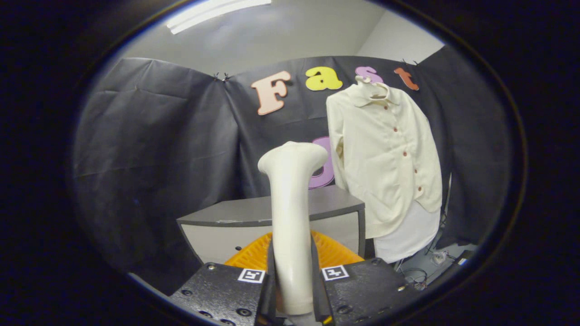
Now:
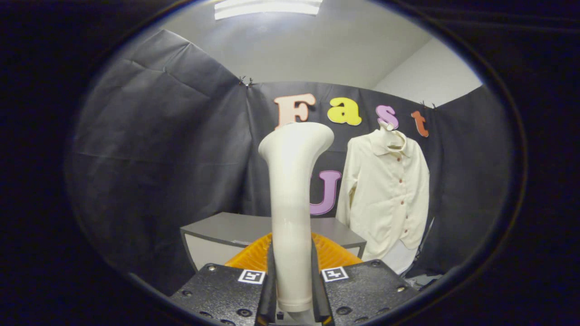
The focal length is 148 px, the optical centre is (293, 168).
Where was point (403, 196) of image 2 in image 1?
[403, 146]
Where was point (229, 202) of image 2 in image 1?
[228, 188]
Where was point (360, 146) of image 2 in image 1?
[337, 102]
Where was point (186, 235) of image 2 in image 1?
[184, 225]
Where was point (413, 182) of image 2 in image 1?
[411, 129]
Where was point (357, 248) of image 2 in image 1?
[355, 213]
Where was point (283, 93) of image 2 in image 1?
[258, 77]
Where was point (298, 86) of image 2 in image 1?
[271, 67]
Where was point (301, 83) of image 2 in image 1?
[274, 64]
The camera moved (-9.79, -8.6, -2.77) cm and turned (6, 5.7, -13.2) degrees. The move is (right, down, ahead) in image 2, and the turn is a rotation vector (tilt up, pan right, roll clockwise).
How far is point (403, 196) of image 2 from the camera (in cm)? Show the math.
Match in image 1: (403, 146)
Lens distortion: too large to triangulate
Depth by eye ≈ 47.2 cm
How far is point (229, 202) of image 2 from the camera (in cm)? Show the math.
Match in image 1: (228, 188)
Lens distortion: too large to triangulate
Depth by eye ≈ 67.1 cm
